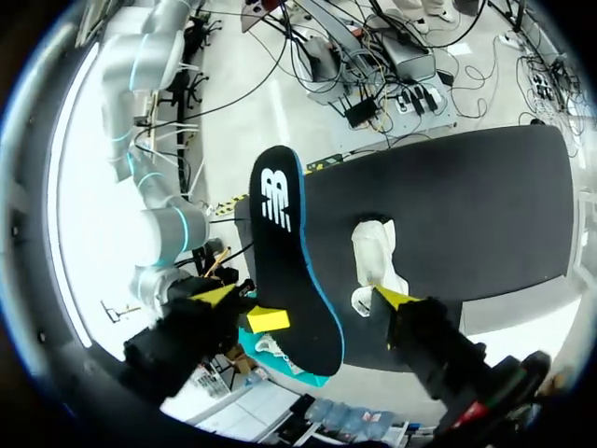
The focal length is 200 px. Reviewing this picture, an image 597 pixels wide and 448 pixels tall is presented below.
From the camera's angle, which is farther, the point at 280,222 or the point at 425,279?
the point at 425,279

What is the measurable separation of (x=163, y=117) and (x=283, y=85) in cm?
241.2

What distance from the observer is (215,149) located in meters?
2.216

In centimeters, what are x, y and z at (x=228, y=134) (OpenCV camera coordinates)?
(-86.9, -98.3, 201.7)

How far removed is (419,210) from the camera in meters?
0.395

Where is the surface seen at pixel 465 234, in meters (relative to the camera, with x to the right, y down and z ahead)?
(0.368, 0.035, 0.333)

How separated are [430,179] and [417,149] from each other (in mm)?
74

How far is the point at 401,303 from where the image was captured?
7.4 cm

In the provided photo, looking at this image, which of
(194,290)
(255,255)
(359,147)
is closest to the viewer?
(255,255)

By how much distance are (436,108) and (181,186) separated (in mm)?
3507

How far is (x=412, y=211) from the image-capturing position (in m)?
0.405

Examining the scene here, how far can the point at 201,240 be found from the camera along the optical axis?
14.97 inches

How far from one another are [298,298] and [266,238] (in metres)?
0.064

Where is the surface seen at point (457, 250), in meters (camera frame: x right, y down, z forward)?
(0.358, 0.072, 0.347)

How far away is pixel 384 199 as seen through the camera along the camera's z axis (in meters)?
0.442

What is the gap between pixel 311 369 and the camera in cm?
18.9

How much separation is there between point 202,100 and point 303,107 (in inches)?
77.50

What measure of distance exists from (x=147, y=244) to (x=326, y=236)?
44.9cm

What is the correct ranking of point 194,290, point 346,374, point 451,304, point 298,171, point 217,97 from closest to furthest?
point 298,171 → point 194,290 → point 451,304 → point 346,374 → point 217,97

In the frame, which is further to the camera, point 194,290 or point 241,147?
point 241,147

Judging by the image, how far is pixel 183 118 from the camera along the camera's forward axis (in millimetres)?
2691

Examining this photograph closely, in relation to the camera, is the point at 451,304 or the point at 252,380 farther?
the point at 252,380

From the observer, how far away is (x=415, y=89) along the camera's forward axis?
74.9 cm
